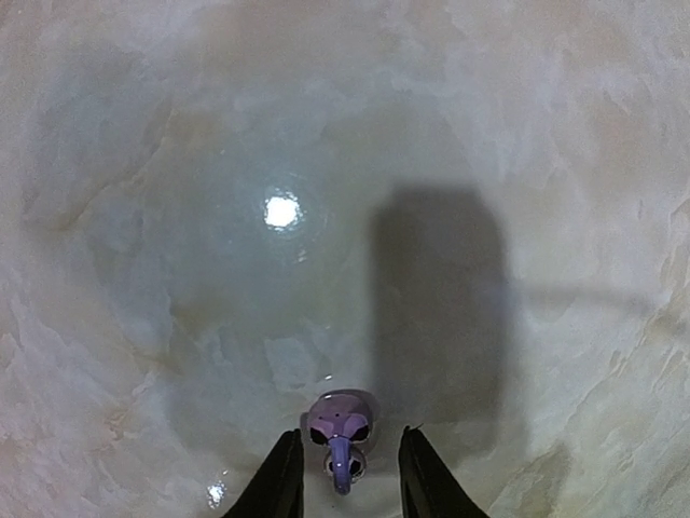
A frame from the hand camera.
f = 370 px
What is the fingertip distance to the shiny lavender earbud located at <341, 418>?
Around 10 mm to the shiny lavender earbud located at <341, 418>.
